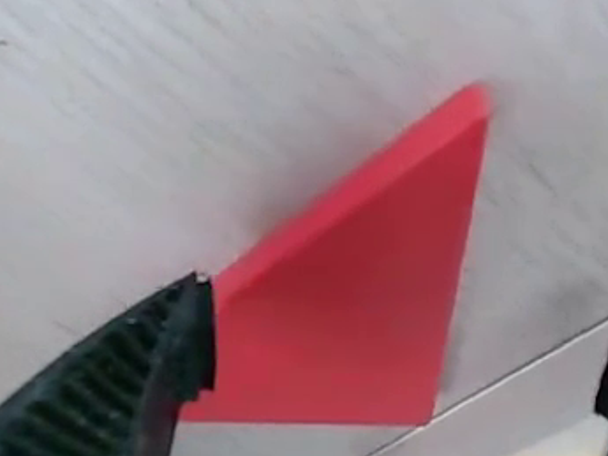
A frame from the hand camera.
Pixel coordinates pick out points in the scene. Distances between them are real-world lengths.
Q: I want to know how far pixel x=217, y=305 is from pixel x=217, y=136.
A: Just about 3cm.
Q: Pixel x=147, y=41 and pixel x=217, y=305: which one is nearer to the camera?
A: Pixel x=147, y=41.
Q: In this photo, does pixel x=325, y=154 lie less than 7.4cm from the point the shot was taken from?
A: Nope.
